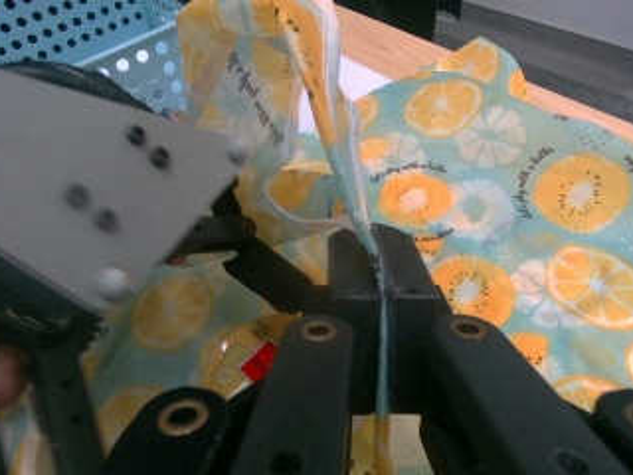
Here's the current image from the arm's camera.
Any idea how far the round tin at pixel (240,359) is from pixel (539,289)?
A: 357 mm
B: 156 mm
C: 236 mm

B

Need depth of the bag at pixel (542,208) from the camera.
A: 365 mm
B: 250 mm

B

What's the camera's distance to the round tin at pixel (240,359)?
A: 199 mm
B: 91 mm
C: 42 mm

A

